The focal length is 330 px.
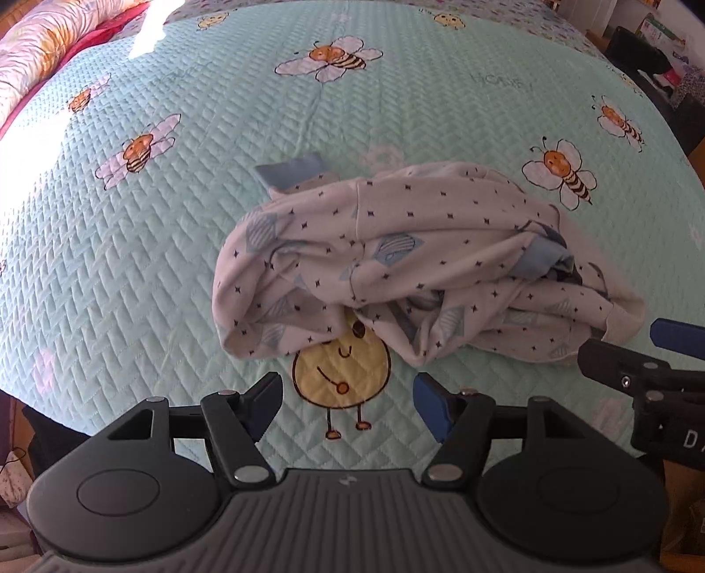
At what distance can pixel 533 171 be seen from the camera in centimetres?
33.4

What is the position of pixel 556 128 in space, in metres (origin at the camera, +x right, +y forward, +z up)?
(0.323, 0.377, 0.262)

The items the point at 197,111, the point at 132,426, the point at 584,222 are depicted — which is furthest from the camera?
the point at 197,111

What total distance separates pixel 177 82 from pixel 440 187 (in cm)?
52.0

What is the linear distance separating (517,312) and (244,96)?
0.435 meters

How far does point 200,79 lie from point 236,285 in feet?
1.466

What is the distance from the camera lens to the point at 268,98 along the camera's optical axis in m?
0.381

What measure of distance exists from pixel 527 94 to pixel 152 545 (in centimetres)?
63.2

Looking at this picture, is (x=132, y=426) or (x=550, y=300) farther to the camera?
(x=550, y=300)

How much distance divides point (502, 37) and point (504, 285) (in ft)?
2.365

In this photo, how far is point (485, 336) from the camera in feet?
0.809

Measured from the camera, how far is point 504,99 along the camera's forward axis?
0.396 m

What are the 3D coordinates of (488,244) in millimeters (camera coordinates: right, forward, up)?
(96, 206, 36)

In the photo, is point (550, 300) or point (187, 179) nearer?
point (550, 300)

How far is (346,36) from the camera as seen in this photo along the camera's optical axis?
469mm

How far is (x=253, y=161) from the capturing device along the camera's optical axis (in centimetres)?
33.0

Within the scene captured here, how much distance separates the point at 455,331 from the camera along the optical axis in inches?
8.70

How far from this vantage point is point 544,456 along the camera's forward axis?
0.056 metres

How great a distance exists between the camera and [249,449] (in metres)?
0.067

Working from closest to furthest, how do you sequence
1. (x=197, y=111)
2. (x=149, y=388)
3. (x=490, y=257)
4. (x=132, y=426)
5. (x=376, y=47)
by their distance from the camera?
1. (x=132, y=426)
2. (x=490, y=257)
3. (x=149, y=388)
4. (x=197, y=111)
5. (x=376, y=47)

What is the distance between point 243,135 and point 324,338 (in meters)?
0.275

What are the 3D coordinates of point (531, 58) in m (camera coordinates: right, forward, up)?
(0.402, 0.483, 0.521)

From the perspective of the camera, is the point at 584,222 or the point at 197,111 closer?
the point at 584,222
